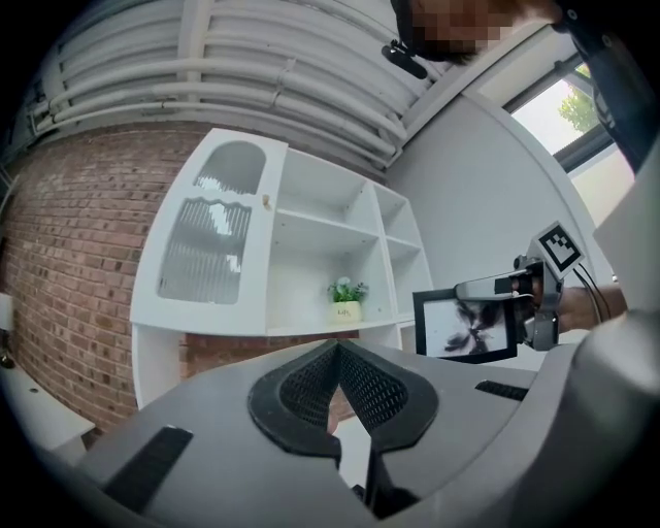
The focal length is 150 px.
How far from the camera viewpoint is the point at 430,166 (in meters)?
1.032

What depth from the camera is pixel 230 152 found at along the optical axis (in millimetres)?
394

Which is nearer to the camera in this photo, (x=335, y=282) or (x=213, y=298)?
(x=213, y=298)

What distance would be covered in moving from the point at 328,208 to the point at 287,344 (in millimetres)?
709

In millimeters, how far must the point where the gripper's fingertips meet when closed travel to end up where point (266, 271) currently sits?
282

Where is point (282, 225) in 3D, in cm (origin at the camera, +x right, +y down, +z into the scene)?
(-16.5, -12.1, 47.8)

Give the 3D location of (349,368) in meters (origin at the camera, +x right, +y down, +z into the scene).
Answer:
(0.010, 0.070, 0.091)

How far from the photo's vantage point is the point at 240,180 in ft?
1.247

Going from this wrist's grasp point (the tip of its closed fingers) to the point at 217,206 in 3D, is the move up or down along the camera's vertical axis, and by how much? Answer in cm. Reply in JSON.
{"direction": "up", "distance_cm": 19.6}

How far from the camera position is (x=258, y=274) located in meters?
0.328

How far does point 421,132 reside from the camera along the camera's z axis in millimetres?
1082

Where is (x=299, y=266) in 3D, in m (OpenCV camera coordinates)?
(-0.143, 0.015, 0.645)

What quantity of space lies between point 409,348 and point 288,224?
818 millimetres

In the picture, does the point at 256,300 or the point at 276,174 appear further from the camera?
the point at 276,174

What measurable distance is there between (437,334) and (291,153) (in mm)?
727

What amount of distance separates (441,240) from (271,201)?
108.1cm

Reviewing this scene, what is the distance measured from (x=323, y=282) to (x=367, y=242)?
0.254 m

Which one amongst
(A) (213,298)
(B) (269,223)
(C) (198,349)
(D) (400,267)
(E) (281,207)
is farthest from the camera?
(D) (400,267)

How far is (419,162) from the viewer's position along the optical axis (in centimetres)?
112.4

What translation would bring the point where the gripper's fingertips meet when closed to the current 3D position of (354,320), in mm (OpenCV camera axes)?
(70, 162, 453)

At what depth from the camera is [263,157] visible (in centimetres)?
44.2

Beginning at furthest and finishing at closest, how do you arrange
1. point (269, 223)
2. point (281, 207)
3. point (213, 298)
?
1. point (281, 207)
2. point (269, 223)
3. point (213, 298)

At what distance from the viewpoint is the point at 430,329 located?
0.200 m

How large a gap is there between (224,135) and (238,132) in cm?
5.8

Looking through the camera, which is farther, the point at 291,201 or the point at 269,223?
the point at 291,201

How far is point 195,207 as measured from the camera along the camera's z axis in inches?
11.85

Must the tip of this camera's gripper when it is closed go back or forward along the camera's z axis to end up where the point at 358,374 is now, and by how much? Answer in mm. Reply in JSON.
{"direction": "back", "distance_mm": 28}
